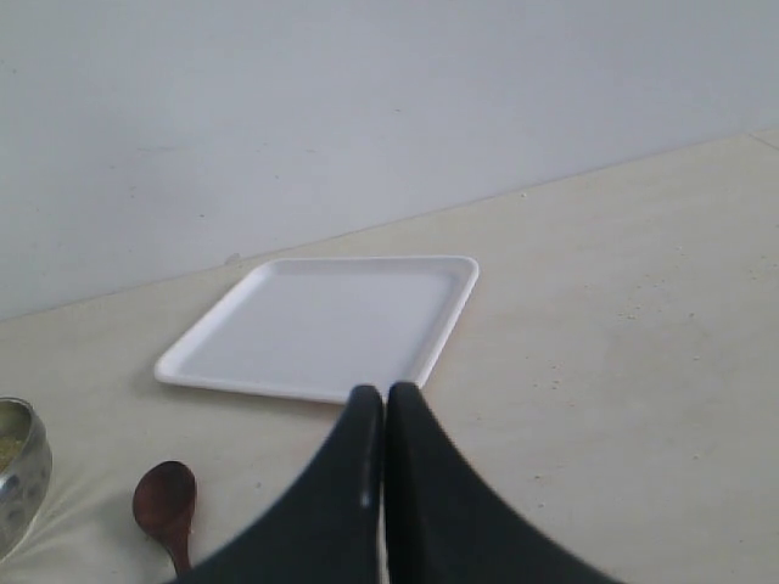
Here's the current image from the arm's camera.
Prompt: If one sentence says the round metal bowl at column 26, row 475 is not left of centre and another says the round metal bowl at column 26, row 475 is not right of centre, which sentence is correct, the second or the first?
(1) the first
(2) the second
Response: (2) the second

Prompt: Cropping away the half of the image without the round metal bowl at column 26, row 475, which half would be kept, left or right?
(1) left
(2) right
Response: (1) left

